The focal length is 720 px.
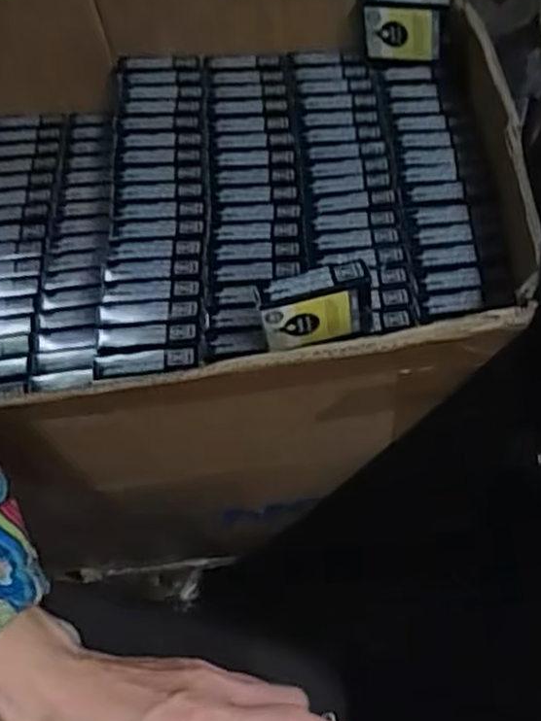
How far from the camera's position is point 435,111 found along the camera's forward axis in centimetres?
59.6

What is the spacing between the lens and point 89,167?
677mm

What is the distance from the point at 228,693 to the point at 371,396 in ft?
0.667

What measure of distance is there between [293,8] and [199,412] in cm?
36.6

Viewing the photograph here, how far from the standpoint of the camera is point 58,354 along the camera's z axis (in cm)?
60.5

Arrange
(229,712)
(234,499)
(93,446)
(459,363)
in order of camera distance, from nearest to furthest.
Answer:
(229,712), (459,363), (93,446), (234,499)

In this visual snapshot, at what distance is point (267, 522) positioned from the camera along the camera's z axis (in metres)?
0.691

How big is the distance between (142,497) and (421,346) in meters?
0.288

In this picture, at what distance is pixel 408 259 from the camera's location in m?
0.521

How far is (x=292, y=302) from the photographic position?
0.452 metres

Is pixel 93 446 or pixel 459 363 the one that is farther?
pixel 93 446

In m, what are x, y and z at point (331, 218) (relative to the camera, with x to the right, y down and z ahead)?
(0.048, -0.107, 0.550)

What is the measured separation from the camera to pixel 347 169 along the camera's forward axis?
57.2 centimetres

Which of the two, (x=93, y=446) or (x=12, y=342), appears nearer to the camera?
(x=93, y=446)

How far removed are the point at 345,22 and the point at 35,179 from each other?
29.7cm

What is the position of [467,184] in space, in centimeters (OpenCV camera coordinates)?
(15.2, -13.6, 54.4)

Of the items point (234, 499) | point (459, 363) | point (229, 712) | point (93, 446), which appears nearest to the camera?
point (229, 712)

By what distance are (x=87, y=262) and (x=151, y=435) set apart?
0.200 metres

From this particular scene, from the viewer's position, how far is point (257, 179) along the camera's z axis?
1.927ft

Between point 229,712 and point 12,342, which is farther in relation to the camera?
point 12,342

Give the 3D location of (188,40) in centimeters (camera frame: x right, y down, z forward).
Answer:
(-6.7, -28.0, 66.7)

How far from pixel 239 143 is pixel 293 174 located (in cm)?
5.5

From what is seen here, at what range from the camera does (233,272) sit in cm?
53.9
